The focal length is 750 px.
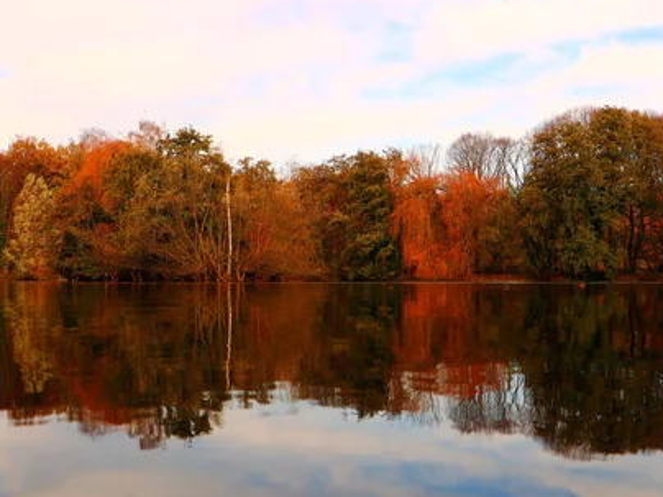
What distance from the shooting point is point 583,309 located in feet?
83.1

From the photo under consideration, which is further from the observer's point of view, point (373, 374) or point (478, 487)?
point (373, 374)

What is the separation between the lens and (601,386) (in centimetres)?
1060

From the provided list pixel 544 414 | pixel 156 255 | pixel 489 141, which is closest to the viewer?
pixel 544 414

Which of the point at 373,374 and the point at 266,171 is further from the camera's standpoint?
the point at 266,171

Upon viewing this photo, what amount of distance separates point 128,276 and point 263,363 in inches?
1755

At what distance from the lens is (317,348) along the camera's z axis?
1538cm

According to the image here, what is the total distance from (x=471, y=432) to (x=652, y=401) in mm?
2873

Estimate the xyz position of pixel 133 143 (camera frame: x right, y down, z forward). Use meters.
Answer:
(-15.14, -8.04, 58.07)

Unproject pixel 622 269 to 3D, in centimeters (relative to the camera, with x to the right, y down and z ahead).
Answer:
(2206, 161, 5564)

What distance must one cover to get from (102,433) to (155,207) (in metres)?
43.8

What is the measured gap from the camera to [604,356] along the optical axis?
1356cm

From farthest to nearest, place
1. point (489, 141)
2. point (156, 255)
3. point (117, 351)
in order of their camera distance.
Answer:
point (489, 141)
point (156, 255)
point (117, 351)

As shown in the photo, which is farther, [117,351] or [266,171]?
[266,171]

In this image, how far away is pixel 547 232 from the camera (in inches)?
2158

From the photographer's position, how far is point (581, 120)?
67744 mm

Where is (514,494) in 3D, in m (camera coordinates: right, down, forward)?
(1.52, 2.05, 6.11)

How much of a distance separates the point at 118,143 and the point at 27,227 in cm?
1032

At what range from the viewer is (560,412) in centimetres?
907

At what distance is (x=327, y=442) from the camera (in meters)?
8.02

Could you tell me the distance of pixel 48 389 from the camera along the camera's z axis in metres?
10.9

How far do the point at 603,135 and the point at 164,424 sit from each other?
51.0 m

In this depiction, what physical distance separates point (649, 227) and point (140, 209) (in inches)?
1496
